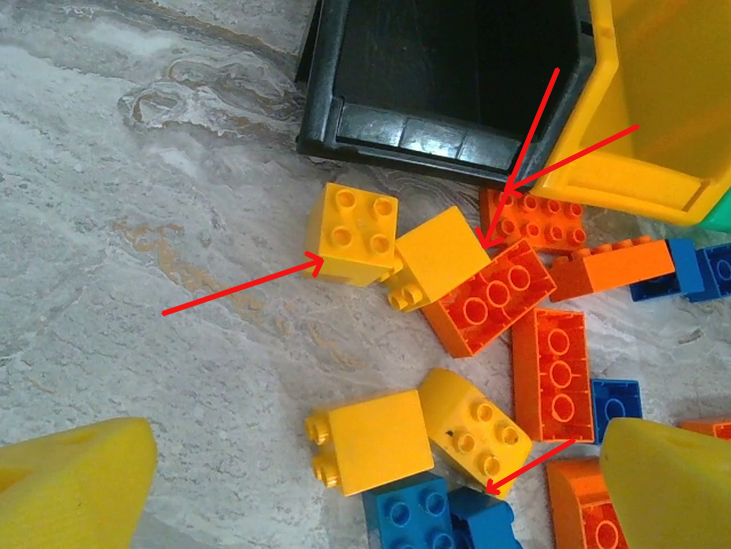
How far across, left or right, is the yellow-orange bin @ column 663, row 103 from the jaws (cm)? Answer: 18.4 right
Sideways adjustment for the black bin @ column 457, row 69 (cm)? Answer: 4.8 right
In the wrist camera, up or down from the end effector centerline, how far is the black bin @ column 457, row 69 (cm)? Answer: 6.8 up
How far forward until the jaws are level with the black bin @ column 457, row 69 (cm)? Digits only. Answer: 22.5
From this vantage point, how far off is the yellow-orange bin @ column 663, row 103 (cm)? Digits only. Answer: 28.5
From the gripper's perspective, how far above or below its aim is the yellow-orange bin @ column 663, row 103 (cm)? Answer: 4.8 up
